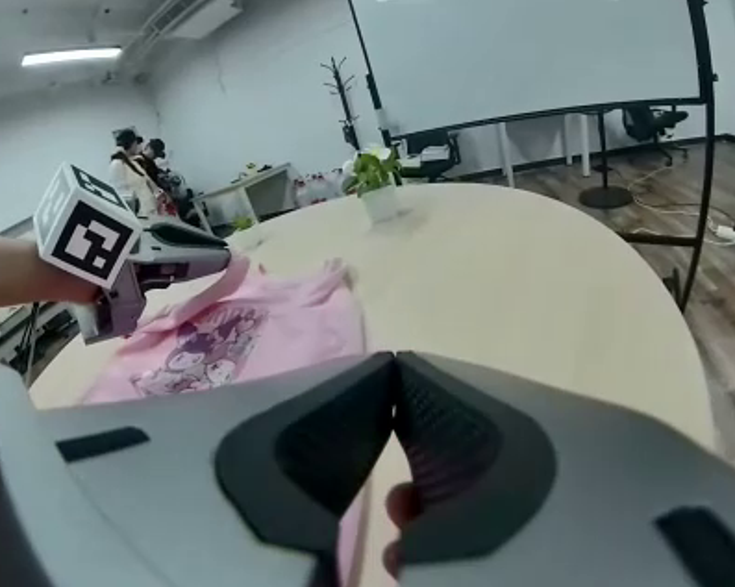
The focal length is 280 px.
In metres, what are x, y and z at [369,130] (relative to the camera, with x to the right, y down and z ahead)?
(-0.008, -1.820, 2.765)

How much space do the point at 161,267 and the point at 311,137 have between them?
3.41m

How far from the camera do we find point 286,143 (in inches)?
126.59

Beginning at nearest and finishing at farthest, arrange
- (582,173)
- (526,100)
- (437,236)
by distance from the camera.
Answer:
(437,236)
(526,100)
(582,173)

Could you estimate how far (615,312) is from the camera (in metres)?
0.18

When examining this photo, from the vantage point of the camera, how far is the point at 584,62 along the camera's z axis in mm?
462

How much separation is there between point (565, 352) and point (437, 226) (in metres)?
0.30

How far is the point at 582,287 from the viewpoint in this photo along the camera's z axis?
0.709ft

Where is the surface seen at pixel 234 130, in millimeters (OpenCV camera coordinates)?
(-1983, -2218, 3349)

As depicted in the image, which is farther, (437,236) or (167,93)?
(167,93)

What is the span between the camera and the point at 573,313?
0.20 metres

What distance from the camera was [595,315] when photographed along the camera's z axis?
188 millimetres

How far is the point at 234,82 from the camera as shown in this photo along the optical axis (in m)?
2.91

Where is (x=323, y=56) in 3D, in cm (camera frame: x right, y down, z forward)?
(-58.2, -262.2, 240.3)

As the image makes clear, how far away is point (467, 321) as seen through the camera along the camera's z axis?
0.801ft

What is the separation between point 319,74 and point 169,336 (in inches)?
132.19

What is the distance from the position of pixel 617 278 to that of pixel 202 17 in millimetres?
4244

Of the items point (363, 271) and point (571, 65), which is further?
point (571, 65)

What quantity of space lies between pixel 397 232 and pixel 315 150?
323.4 cm

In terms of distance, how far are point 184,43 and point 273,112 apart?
6.874 ft

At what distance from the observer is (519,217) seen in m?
0.36

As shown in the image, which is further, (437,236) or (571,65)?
(571,65)

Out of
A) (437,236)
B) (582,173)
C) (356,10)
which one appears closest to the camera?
(437,236)
